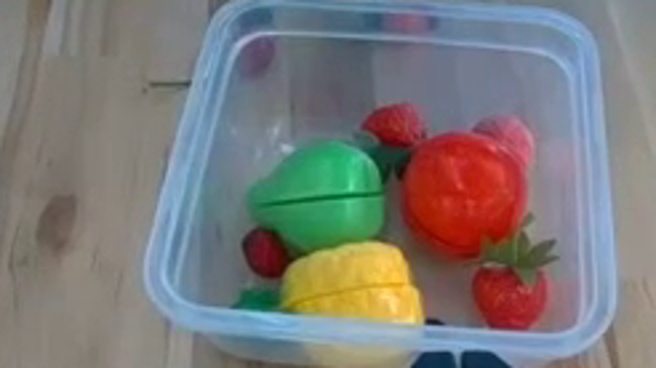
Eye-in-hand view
So in this shot, is the red tomato at pixel (465, 182) right or left of the container at pixel (310, 60)?
right

The container at pixel (310, 60) stays put; if you carried the strawberry at pixel (513, 289) there, would you move it right or left across the image?
left

vertically in the picture, does the strawberry at pixel (513, 289) go down or up to reach the red tomato at pixel (465, 182)?
up

Is a gripper opening of 3 cm wide enough to fit around the red tomato at pixel (465, 182)? Reply YES or NO.
NO

In the image, going from the strawberry at pixel (513, 289) to the container at pixel (310, 60), is the direction up or down?
up

